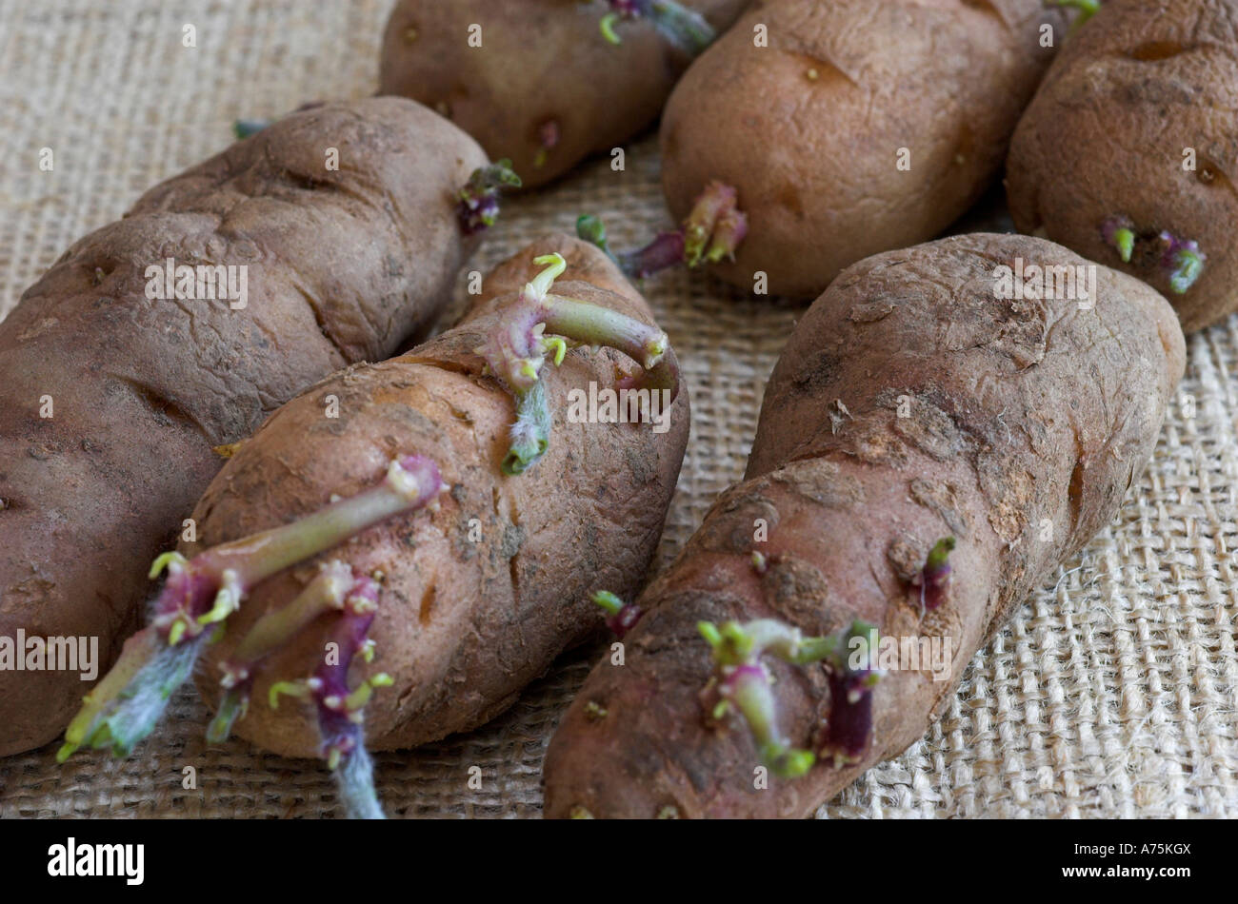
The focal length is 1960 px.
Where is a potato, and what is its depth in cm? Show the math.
Location: (867, 520)
Edge pixels: (605, 813), (1114, 273)
Size in the image = sqrt((1114 - 605)**2 + (813 - 273)**2) = 742 px
Real size ~ 9.5 cm
Distance from the camera = focal length * real size / size in the image = 1960 * 9.5 / 742 = 25.1 cm
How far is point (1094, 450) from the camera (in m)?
0.26
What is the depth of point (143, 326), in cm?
27.1
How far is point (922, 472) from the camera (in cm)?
24.9
